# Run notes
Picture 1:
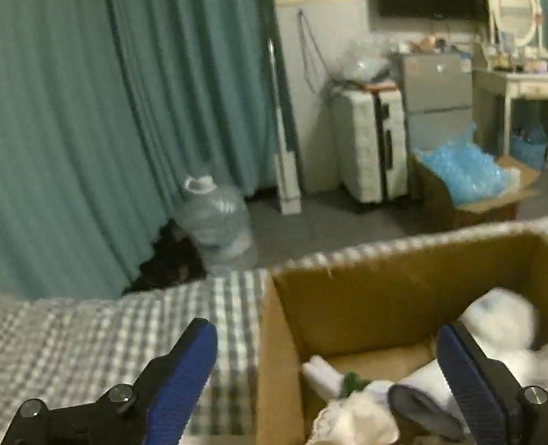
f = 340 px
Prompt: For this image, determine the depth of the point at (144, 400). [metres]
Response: The point at (144, 400) sits about 0.07 metres away.

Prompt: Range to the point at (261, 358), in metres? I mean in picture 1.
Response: Approximately 0.17 metres.

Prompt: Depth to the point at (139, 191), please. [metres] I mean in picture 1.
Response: The camera is 1.72 metres from the point at (139, 191).

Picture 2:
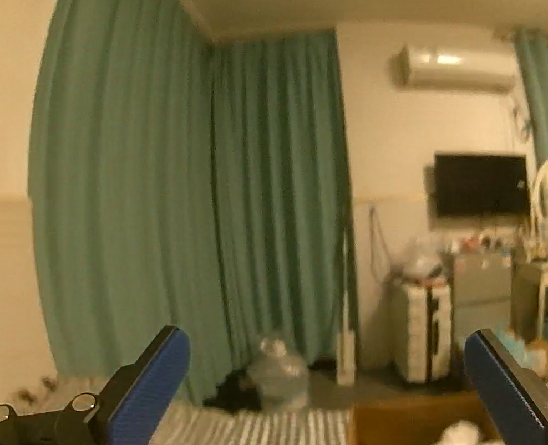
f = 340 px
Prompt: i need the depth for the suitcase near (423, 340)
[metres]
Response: About 1.64 metres.

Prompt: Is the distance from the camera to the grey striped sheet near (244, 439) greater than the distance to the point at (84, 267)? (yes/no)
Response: no

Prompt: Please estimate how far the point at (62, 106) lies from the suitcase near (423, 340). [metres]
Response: The distance is about 1.92 metres.

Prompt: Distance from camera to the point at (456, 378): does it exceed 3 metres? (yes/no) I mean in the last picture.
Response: no

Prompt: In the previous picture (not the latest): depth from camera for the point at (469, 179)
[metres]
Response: Its depth is about 1.21 metres.

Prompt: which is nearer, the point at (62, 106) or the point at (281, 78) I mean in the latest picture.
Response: The point at (62, 106) is closer.

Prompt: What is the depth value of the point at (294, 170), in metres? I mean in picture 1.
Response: Roughly 1.87 metres from the viewpoint.

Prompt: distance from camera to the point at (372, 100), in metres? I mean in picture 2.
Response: I'd estimate 2.11 metres.

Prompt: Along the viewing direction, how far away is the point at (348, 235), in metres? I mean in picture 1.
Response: 1.59 metres or so.

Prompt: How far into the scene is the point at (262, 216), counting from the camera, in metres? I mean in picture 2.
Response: Approximately 2.24 metres.

